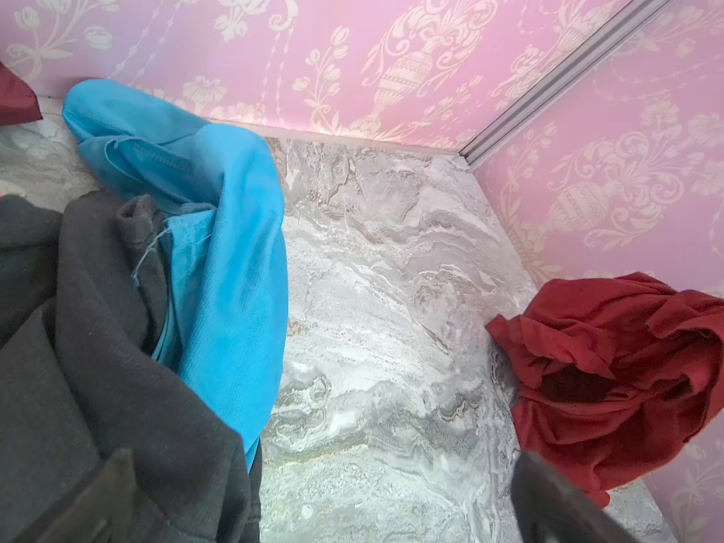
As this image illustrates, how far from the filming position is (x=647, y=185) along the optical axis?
0.683 m

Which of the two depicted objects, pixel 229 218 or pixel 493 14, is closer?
pixel 229 218

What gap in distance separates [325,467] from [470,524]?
18.2 centimetres

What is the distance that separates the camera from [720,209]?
627 mm

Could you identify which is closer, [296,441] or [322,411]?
[296,441]

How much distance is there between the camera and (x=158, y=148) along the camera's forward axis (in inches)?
13.06

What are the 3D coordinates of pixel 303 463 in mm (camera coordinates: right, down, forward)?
(-54, 160, 357)

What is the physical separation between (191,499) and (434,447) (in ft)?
1.137

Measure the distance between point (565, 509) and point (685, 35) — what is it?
79.7 centimetres

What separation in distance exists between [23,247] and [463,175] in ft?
2.426

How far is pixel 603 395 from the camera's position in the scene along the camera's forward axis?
50.9 cm

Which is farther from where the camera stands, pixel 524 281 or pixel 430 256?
pixel 524 281

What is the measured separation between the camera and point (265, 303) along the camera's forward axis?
26.7 centimetres

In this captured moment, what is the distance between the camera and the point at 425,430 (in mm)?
459

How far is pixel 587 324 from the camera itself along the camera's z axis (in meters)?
0.527

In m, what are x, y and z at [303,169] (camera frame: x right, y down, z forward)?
(-0.083, -0.132, 0.526)

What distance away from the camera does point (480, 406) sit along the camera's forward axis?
1.738ft
